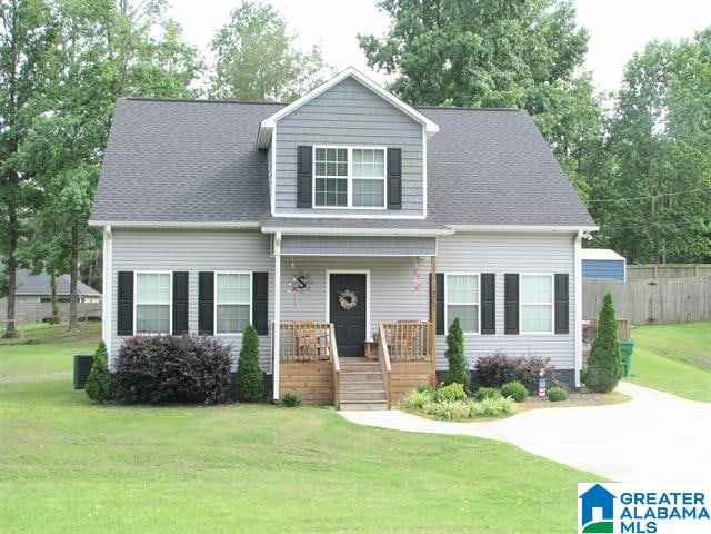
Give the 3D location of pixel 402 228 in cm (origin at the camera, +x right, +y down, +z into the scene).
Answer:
(98, -80, 1736)

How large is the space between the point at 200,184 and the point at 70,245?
68.8ft

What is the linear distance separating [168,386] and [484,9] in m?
21.3

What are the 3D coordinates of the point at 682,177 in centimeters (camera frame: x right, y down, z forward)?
(1683, -460, 4281)

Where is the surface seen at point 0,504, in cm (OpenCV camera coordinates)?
(-360, 240, 843)

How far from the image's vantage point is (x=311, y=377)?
680 inches

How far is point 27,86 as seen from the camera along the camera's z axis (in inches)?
1521

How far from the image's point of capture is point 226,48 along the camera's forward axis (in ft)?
156

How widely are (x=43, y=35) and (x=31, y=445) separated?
31.6 metres

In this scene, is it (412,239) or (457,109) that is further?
(457,109)

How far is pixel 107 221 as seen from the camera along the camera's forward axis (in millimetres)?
17219

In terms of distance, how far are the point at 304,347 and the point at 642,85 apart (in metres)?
33.7

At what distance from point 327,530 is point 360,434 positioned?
5.70 m

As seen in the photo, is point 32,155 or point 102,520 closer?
point 102,520

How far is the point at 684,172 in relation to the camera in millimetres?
42562

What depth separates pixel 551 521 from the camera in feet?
26.5

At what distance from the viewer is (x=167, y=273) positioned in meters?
17.8

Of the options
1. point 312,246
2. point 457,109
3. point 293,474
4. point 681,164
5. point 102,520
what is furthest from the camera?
point 681,164

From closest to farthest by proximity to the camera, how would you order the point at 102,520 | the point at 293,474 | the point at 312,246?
the point at 102,520 < the point at 293,474 < the point at 312,246

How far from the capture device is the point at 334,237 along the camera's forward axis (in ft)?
56.4

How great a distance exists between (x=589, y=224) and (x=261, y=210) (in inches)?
288

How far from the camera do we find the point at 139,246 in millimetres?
17719

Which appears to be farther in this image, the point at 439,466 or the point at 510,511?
the point at 439,466
